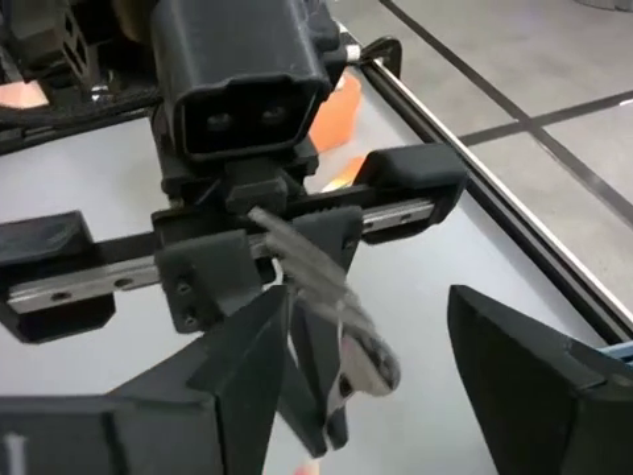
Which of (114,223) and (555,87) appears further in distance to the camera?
(555,87)

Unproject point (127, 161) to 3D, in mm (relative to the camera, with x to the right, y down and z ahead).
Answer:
(-218, -88, 505)

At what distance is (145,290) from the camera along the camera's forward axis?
0.390m

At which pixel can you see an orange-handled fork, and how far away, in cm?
[319,293], 15.3 cm

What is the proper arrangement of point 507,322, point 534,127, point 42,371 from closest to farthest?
point 507,322, point 42,371, point 534,127

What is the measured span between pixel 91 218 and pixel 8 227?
33.7 centimetres

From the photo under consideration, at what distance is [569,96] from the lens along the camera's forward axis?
1.947m

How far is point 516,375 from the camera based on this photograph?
0.075 metres

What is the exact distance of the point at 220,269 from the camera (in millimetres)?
142

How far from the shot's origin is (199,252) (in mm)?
137

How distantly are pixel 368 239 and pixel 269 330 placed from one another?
12.0 cm

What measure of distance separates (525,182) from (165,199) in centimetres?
151.8

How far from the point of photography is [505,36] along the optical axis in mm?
2328

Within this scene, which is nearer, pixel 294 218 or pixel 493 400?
pixel 493 400

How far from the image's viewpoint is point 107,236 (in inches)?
17.02

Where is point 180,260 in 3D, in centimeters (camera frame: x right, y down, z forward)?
(-4.2, 0.7, 13.5)

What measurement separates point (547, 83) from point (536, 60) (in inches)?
8.94

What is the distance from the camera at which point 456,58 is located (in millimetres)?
2221
